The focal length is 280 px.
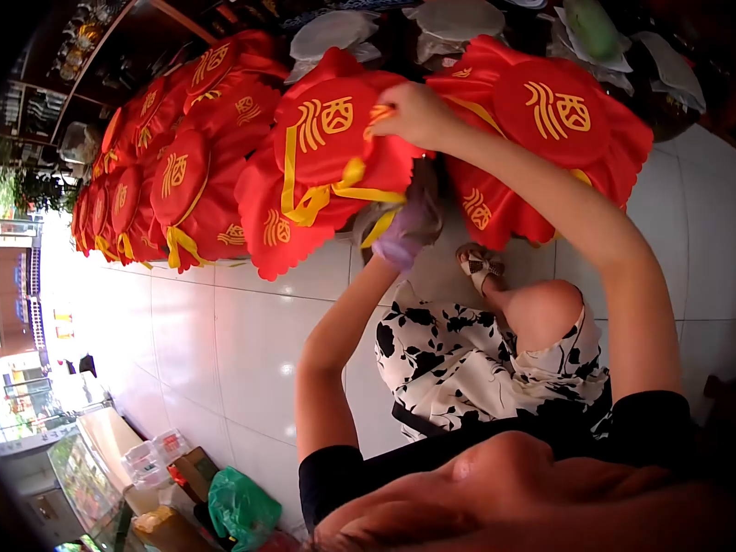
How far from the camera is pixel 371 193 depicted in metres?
0.39

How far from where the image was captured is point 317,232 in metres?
0.44

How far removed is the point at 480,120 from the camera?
0.33m

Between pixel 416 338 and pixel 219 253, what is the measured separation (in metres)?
0.45

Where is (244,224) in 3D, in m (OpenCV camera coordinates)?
(-0.224, -0.093, 0.473)

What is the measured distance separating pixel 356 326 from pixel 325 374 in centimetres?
8.3

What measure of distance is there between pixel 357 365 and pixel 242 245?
49.6 cm

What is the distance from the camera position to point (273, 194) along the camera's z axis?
46.0cm

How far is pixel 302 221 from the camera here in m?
0.41

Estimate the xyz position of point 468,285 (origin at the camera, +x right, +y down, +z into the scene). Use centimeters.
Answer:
(30.3, 2.9, 81.3)

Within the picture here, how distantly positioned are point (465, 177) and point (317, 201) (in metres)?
0.23

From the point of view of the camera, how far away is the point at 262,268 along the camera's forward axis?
1.592ft

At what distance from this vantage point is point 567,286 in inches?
11.45

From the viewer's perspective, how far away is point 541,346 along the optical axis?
289 millimetres

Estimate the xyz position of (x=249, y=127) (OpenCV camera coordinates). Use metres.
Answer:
(-0.257, -0.312, 0.502)

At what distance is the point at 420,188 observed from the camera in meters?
0.41
